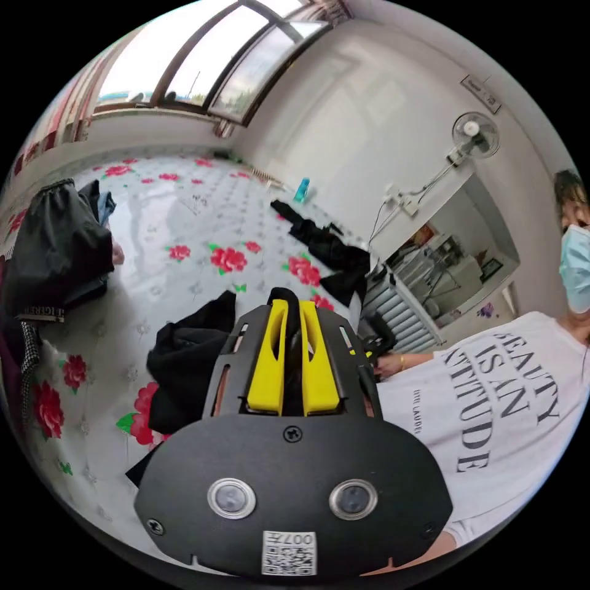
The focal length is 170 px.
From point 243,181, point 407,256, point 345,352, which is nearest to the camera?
point 345,352

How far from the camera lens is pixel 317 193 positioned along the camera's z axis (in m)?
1.395

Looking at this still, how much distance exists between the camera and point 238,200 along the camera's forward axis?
0.879 m

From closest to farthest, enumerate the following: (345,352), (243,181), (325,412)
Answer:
(325,412) < (345,352) < (243,181)

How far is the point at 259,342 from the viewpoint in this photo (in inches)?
3.33

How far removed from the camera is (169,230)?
0.493 metres

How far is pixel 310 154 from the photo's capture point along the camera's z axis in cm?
120.7

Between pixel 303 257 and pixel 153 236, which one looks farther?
pixel 303 257

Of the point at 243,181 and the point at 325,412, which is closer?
the point at 325,412

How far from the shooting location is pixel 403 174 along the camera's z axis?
101.2cm

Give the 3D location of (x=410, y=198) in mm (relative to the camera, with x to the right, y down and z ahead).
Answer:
(924, -824, 1088)

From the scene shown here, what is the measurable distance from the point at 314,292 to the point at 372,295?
3.589 feet

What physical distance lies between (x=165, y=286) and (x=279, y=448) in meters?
0.494

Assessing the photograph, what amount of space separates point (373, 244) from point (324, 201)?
59.3 cm

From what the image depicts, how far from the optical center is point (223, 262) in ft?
1.803

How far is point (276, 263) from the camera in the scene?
70.2 cm

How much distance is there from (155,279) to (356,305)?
83.7cm

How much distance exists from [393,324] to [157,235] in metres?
1.938

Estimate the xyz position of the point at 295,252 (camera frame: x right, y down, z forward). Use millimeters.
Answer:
(-8, -233, 838)

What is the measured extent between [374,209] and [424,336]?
4.607 feet

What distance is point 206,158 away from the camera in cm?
109.1

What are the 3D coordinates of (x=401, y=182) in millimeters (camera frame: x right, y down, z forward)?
(842, -941, 1059)

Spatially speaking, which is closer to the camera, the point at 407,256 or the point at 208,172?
the point at 208,172
